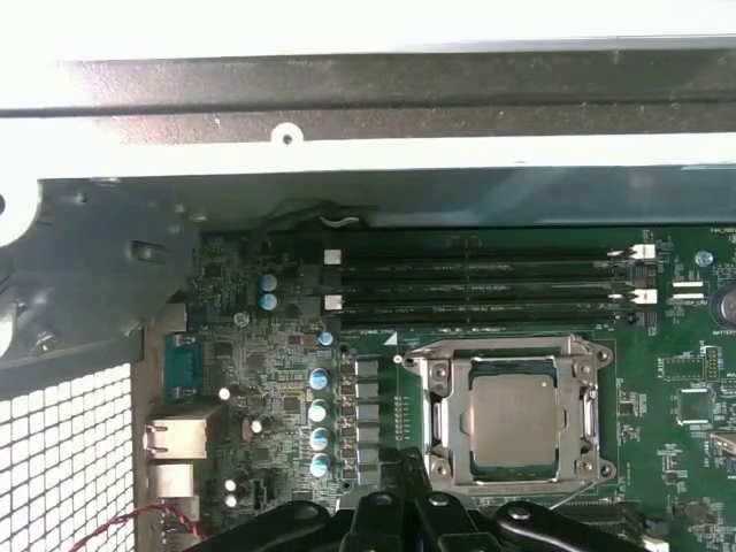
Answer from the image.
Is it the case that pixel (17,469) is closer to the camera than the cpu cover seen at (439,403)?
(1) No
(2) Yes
(2)
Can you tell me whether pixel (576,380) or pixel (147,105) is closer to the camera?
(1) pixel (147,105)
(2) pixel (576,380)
(1)
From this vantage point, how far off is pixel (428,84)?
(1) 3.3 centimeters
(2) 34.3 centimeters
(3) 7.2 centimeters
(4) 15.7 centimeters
(3)
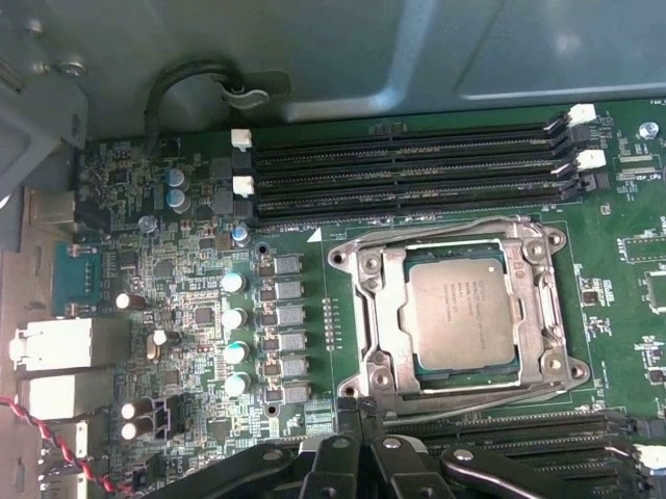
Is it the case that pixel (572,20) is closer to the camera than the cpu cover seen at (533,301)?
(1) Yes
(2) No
(1)
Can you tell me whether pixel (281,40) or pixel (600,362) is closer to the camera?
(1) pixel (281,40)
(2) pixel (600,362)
(1)
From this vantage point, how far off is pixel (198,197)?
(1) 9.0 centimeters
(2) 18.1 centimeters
(2)
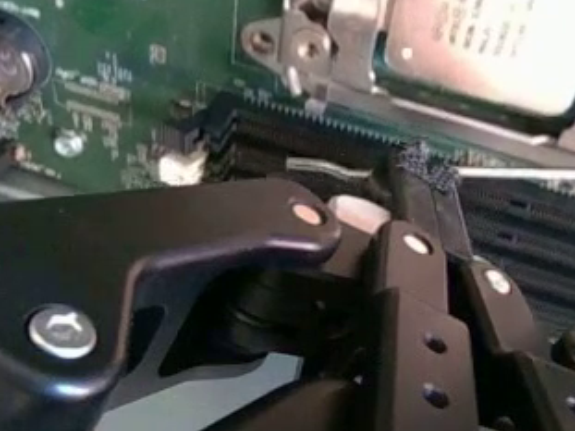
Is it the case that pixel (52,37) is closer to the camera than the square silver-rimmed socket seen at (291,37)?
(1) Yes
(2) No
(2)
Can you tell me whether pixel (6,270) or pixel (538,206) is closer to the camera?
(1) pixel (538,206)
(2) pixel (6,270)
(2)
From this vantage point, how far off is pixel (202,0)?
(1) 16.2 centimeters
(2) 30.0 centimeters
(1)
